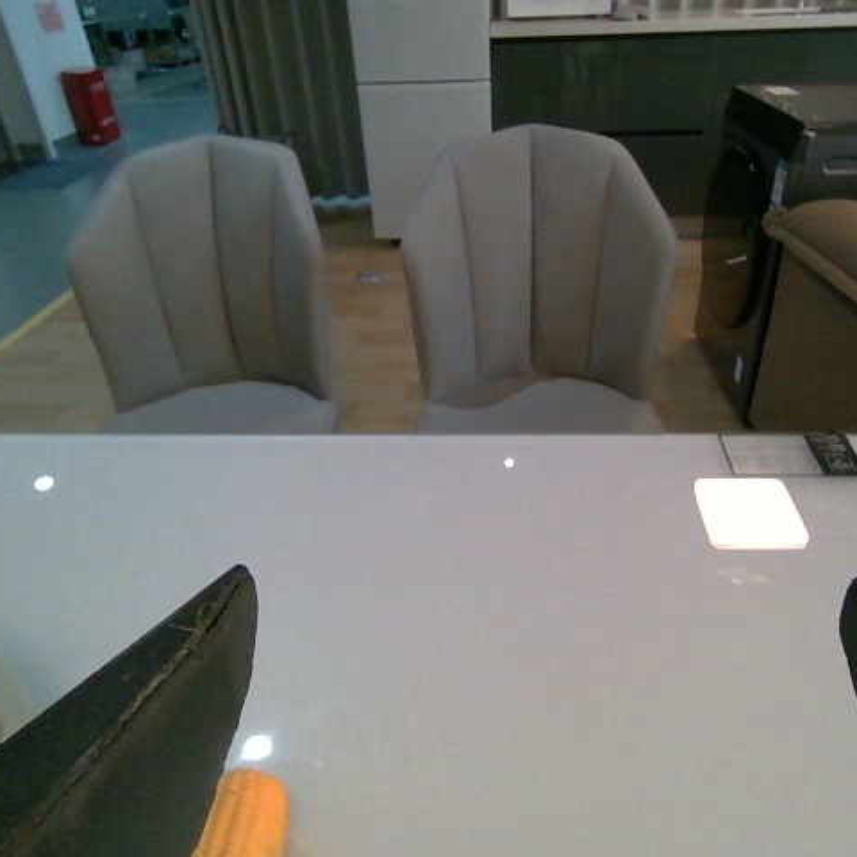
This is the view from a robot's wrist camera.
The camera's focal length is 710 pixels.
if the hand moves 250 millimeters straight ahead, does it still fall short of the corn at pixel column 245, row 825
No
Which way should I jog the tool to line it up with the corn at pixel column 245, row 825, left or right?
Left
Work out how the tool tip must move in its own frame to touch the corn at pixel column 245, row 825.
136 millimeters to the left, 291 millimeters down and 141 millimeters forward
